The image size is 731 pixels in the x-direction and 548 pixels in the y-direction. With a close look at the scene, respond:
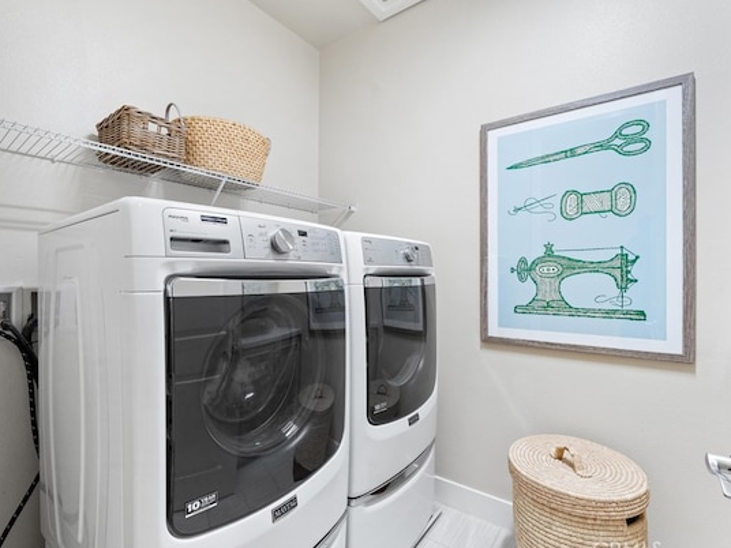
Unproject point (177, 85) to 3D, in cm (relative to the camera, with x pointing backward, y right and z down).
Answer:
(-168, -84, -84)

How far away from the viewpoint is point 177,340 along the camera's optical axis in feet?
2.45

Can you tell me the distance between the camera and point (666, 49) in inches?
59.8

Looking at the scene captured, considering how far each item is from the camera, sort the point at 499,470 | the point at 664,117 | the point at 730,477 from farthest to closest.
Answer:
the point at 499,470, the point at 664,117, the point at 730,477

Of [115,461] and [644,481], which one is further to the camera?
[644,481]

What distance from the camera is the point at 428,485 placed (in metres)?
1.68

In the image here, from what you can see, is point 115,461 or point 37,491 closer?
point 115,461

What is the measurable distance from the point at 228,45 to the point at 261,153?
0.71m

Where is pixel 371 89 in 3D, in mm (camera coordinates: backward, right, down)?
(-2247, 28, -1067)

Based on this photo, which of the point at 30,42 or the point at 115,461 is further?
the point at 30,42

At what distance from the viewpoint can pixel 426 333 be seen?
162cm

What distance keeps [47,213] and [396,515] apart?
5.40 ft

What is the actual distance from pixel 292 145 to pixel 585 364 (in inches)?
72.9

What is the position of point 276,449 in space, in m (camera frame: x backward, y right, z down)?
(-0.95, -0.22, 0.43)

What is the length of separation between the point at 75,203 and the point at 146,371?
40.3 inches

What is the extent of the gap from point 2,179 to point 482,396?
6.74 feet

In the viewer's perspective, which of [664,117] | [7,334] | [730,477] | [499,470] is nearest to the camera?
[730,477]

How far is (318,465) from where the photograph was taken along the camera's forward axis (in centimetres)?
107

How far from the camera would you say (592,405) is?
165 cm

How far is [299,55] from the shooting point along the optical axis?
7.64ft

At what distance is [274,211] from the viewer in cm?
220

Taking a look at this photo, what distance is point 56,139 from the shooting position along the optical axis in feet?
3.94

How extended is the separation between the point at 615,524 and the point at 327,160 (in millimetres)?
2133
